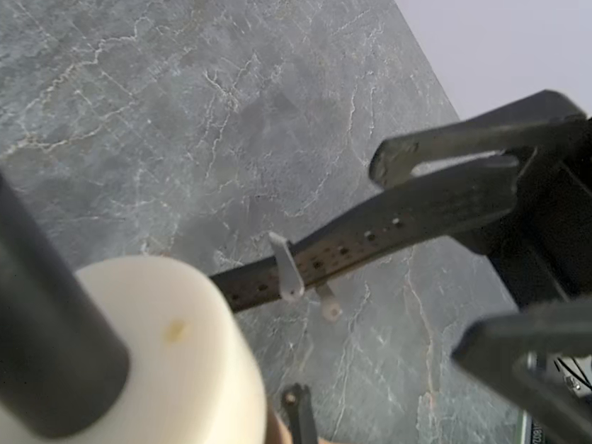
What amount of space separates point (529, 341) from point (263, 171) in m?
0.158

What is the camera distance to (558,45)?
0.533 metres

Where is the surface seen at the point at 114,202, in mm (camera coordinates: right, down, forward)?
(-63, -6, 164)

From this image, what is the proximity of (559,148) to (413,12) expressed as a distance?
0.462 m

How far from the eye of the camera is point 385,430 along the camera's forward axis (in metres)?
0.225

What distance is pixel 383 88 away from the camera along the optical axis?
405 millimetres

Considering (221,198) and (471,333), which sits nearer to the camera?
(471,333)

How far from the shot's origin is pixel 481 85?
579mm

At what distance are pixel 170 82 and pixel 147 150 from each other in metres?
0.040

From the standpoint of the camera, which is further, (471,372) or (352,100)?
(352,100)

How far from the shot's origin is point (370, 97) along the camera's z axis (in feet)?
1.227

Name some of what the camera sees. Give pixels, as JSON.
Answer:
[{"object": "black watch", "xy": [370, 240]}]

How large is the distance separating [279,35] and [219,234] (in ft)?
0.514

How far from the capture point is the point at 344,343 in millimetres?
227

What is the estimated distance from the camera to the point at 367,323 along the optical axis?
24.9cm

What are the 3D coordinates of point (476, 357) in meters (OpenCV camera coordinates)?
(0.038, 0.026, 0.099)

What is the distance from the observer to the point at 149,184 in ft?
0.583
